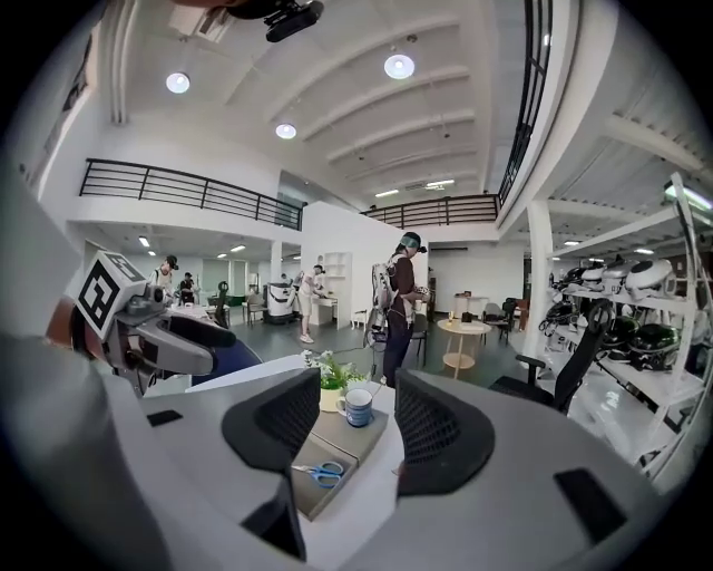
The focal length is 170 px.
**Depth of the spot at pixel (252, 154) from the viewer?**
382.1 centimeters

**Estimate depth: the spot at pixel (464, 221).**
419.0 centimeters

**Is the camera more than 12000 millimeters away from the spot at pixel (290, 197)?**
no

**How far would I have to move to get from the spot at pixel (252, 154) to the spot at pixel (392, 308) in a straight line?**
595.6 centimeters

